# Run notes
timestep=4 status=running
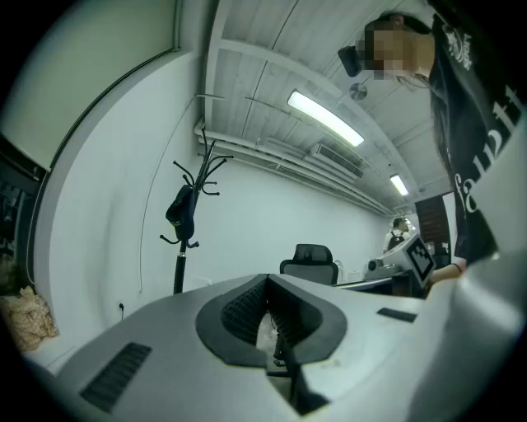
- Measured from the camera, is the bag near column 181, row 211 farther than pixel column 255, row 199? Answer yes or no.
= no
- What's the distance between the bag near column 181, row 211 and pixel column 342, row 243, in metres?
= 3.19
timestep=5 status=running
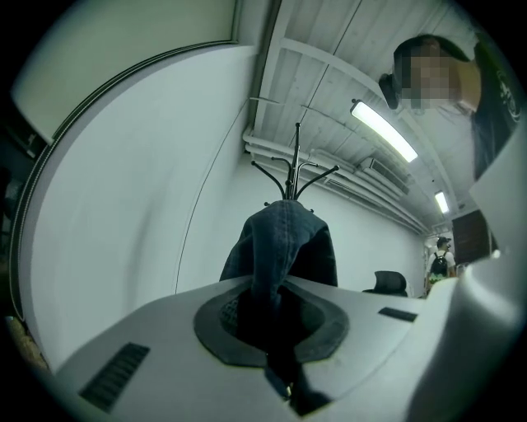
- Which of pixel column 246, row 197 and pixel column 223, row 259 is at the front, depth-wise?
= pixel column 223, row 259
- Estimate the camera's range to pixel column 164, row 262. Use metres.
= 0.60
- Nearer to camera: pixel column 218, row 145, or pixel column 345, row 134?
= pixel column 218, row 145
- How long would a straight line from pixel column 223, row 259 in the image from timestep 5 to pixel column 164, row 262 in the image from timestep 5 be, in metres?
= 0.95
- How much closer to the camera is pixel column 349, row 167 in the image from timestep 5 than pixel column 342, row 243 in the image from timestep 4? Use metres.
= 0.82
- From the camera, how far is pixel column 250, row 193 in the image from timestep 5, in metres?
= 1.84
